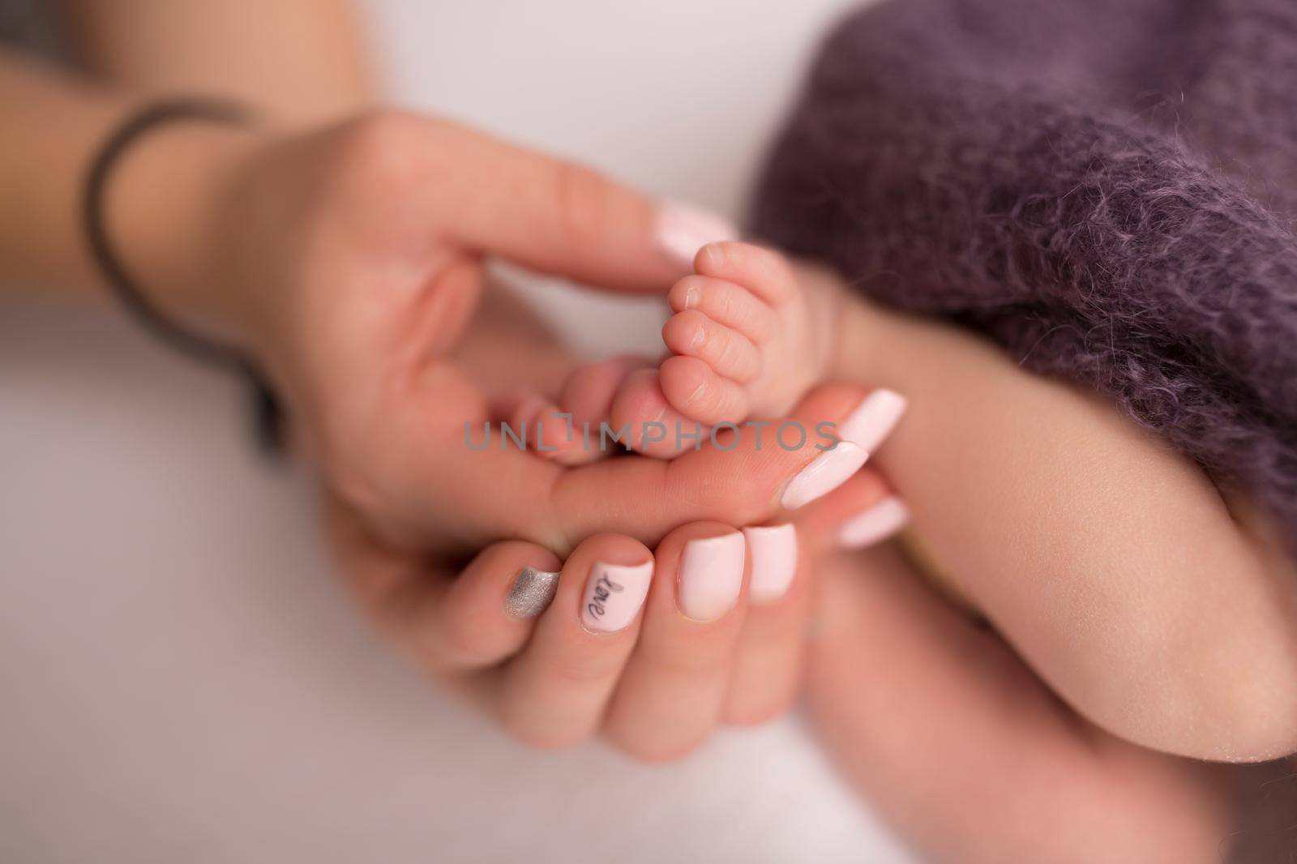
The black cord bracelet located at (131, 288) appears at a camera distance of 0.195 metres.
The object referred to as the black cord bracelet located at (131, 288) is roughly 0.060 metres long.
